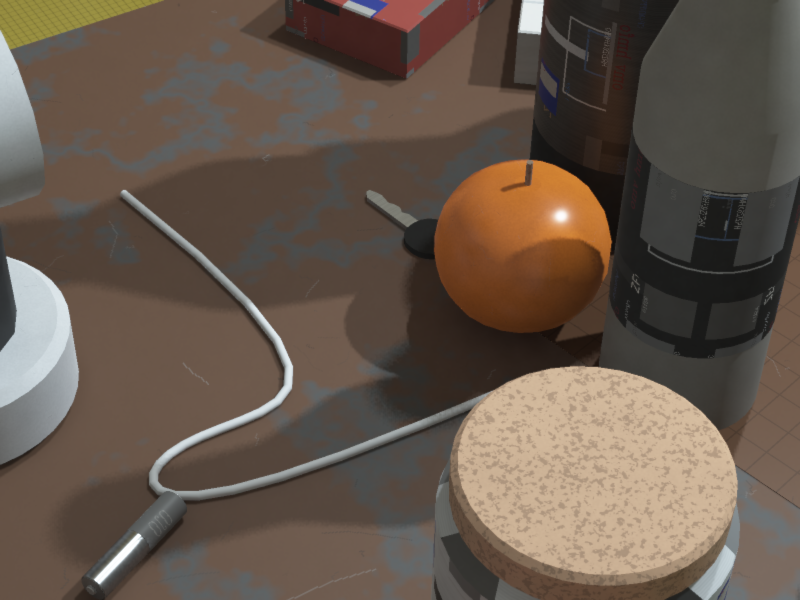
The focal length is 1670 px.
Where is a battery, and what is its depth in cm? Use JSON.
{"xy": [134, 545], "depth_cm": 55.7}
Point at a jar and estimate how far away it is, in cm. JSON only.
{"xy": [585, 494], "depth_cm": 45.5}
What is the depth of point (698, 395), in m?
0.595
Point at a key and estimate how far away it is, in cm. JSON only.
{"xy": [413, 227], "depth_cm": 68.6}
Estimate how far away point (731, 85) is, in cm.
50.9
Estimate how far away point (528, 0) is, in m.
0.762
